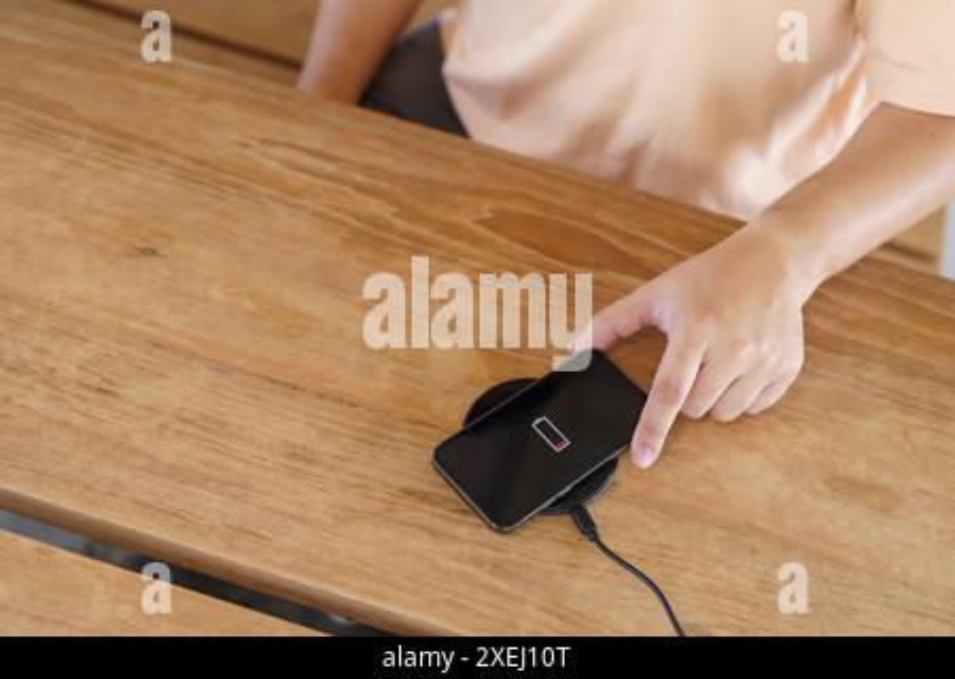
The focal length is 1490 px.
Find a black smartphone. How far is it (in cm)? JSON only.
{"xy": [542, 442], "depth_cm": 97.7}
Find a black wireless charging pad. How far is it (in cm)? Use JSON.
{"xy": [576, 491], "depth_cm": 95.1}
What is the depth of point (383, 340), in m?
1.003
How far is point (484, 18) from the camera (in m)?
1.256
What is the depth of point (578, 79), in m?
1.229
